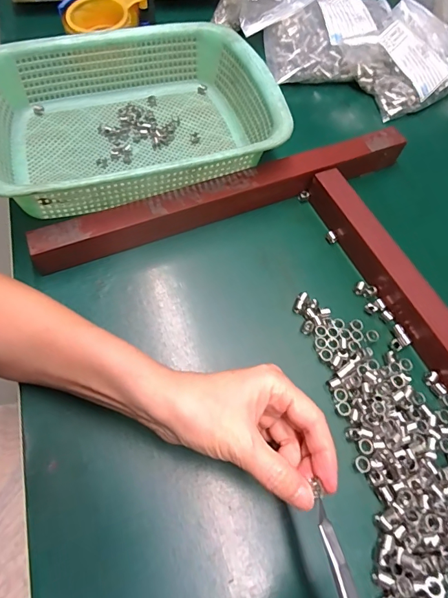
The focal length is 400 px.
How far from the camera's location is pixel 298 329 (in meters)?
0.36

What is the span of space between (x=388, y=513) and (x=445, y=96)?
0.50 meters

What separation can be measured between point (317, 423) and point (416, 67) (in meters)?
0.45

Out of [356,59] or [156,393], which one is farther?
[356,59]

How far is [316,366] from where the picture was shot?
35.0cm

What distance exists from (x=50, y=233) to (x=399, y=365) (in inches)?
12.43

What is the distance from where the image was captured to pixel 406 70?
46.5 cm

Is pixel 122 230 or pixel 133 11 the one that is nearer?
pixel 122 230

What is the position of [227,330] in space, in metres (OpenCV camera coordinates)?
(0.002, 0.025, 0.360)

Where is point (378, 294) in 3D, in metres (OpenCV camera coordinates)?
(0.140, -0.007, 0.375)

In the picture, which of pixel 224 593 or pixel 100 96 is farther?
pixel 100 96

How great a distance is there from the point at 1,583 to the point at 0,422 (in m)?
0.16

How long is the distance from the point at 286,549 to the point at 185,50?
494 mm

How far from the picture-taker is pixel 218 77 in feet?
1.50

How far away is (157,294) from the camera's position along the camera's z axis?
1.177 ft

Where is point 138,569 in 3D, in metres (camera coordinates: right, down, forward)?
(-0.057, 0.171, 0.285)

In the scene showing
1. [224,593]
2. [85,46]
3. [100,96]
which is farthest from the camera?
[100,96]

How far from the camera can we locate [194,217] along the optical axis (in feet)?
1.25

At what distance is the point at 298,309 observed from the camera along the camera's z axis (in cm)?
36.5

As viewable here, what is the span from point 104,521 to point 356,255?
11.95 inches

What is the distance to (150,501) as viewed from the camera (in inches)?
11.78

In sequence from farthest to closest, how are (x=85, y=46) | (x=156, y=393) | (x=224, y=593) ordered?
(x=85, y=46)
(x=224, y=593)
(x=156, y=393)

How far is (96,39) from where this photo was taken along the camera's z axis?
39.6 cm
